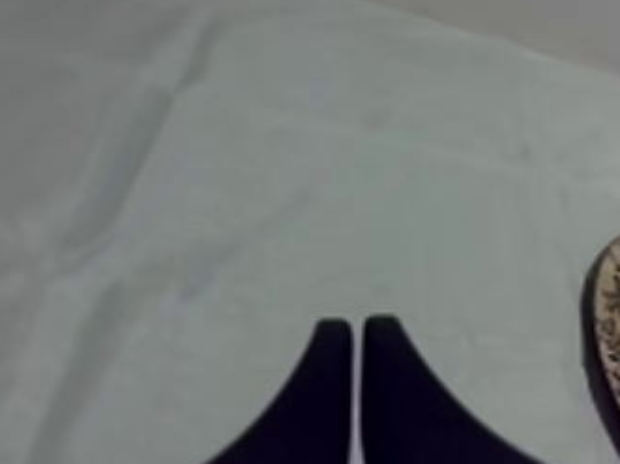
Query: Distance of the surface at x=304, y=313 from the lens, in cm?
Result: 37.5
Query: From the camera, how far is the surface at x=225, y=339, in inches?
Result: 13.8
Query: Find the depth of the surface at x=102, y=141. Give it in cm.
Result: 43.2
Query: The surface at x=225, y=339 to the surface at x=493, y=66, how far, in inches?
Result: 15.5
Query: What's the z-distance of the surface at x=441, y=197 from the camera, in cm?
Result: 47.0
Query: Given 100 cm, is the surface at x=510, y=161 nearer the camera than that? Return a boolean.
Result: true
